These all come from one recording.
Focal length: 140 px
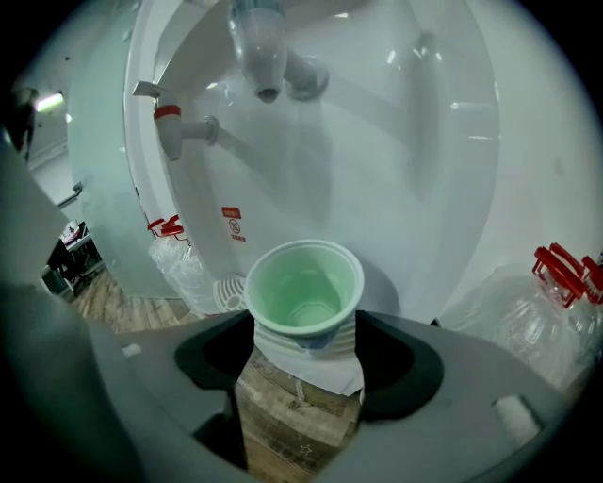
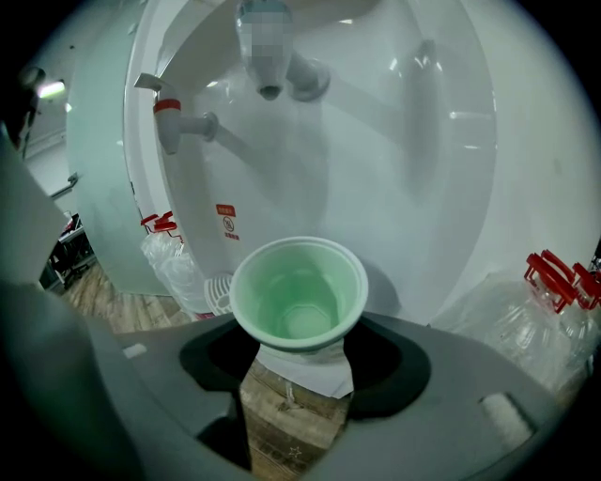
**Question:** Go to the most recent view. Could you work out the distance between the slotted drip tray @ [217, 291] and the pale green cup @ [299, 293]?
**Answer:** about 0.151 metres

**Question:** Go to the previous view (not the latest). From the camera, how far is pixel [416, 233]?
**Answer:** about 0.077 metres

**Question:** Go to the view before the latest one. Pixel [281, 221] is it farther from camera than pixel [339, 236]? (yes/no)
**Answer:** yes

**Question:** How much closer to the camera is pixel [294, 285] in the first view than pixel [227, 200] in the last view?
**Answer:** 0.042 metres

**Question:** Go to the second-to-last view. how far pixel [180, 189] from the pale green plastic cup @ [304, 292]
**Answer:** about 0.200 metres

